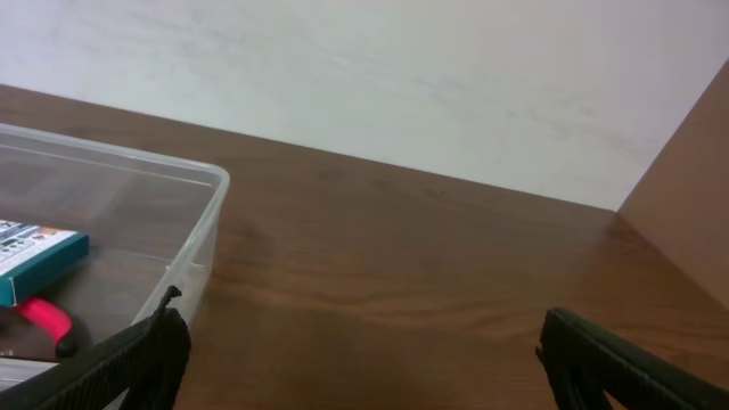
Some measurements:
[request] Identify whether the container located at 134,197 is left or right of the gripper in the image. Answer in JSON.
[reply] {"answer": "left"}
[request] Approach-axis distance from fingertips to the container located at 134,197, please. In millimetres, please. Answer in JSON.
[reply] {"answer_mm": 201}
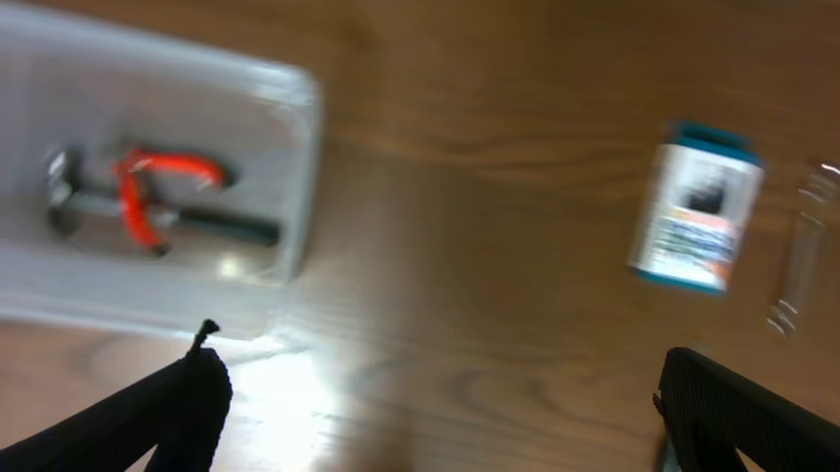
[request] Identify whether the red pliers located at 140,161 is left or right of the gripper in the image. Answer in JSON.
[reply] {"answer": "left"}
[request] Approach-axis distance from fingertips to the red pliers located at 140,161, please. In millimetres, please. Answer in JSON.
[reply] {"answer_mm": 283}
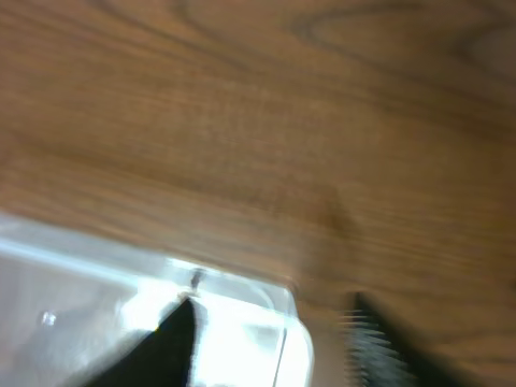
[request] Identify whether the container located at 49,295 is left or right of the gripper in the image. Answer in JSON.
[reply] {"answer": "left"}
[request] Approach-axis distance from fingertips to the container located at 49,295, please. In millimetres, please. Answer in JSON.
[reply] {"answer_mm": 170}
